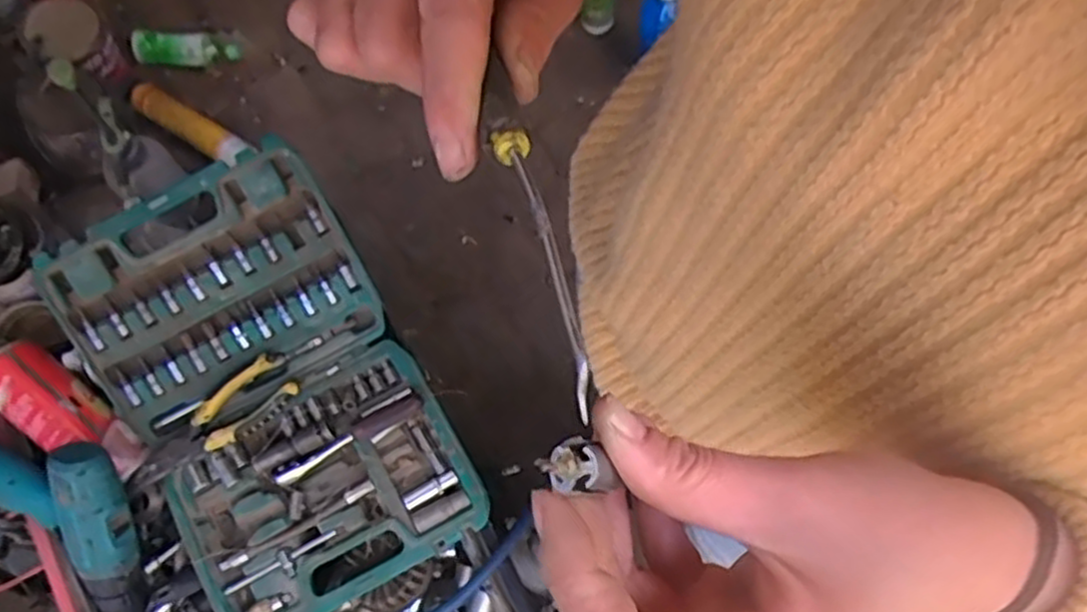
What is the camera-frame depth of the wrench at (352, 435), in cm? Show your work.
Opposite edges: (270, 479), (416, 394)
True size across the view: about 14.6 cm
Size in pixels = sqrt((416 - 270)^2 + (479 - 394)^2) = 169 px
Focal length: about 760 px
Depth = focal length * true size / size in pixels = 760 * 14.6 / 169 = 65.7 cm
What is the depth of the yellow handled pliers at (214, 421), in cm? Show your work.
Opposite edges: (139, 478), (290, 365)
True size across the view: about 16.4 cm
Size in pixels = sqrt((290 - 139)^2 + (478 - 365)^2) = 189 px
Depth = focal length * true size / size in pixels = 760 * 16.4 / 189 = 65.9 cm
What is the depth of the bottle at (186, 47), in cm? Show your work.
Opposite edges: (131, 47), (243, 53)
True size across the view: about 22.8 cm
Size in pixels = sqrt((243 - 131)^2 + (53 - 47)^2) = 112 px
Depth = focal length * true size / size in pixels = 760 * 22.8 / 112 = 154.7 cm
